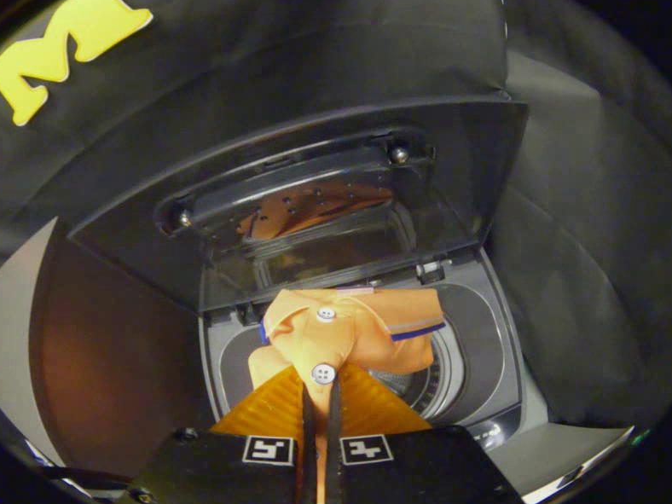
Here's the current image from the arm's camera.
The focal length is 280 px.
Estimate depth: the point at (455,199). [centimeters] Return JSON.
=> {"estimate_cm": 21.1}
Estimate, in the real 3D scene, the distance from the grey top-loading washing machine at pixel (495,352) to the point at (455,199). [centimeters] Return JSON.
=> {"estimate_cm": 19.4}
From where the camera sits, does the grey top-loading washing machine at pixel (495,352) lie nearer than the point at (317,186)? Return JSON.
=> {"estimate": false}
how much farther is the point at (462,157) compared to the point at (460,125)
[centimeters] Return JSON.
=> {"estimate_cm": 2.4}
From this vantage point, how far off is the point at (448,248)? [centimeters] Return JSON.
=> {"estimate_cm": 27.7}
In terms of distance to the camera, which is greater: the point at (195,216) or the point at (322,96)? Return JSON.
=> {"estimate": "point at (322,96)"}
